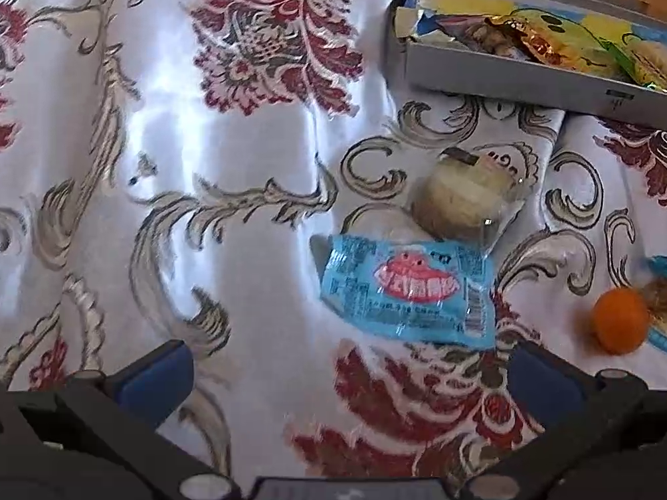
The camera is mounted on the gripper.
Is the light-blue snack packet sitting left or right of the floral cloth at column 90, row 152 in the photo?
right
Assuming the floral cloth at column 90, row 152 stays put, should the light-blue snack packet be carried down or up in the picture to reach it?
up
